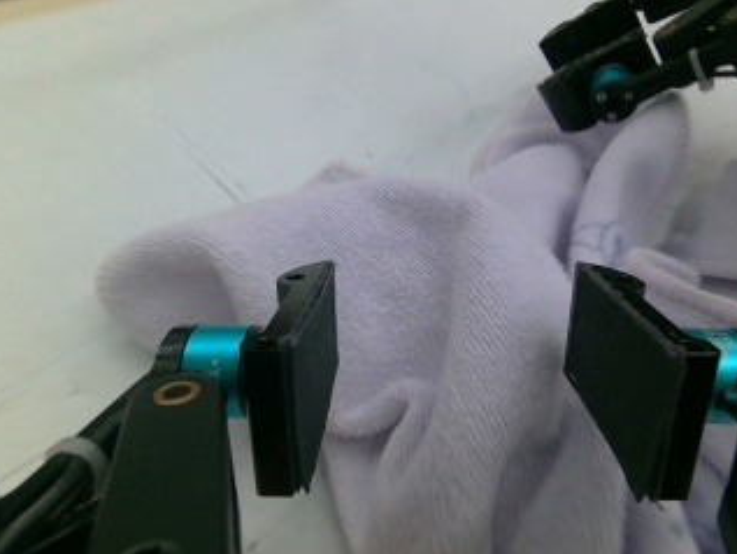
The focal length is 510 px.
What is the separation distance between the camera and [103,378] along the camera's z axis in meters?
0.157

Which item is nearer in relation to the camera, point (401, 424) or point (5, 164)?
point (401, 424)

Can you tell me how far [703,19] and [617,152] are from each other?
55 millimetres

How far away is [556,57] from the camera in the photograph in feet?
0.734

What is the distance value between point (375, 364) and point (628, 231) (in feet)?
0.335

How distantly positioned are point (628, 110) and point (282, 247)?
14.1 cm

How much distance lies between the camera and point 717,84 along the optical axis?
31.1cm

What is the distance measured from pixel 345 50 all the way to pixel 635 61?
0.164 metres

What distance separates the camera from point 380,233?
14.2cm

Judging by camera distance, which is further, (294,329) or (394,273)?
(394,273)

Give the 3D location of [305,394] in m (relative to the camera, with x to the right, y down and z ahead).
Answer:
(-0.010, 0.018, 0.080)

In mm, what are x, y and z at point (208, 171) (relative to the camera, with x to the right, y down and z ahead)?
(-67, -45, 218)

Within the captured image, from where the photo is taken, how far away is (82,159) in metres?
0.218

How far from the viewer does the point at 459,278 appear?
0.411ft

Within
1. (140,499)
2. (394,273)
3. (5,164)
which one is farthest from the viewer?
(5,164)

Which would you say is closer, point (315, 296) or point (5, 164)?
point (315, 296)

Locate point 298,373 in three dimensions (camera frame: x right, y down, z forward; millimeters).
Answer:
(-10, 15, 77)

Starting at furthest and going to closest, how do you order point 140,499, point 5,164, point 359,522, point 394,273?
point 5,164 > point 394,273 > point 359,522 > point 140,499

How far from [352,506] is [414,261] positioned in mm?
64

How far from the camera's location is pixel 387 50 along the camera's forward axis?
29.6cm

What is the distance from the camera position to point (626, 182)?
0.172 m

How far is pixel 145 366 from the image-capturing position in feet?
0.517

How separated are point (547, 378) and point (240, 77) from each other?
228 millimetres
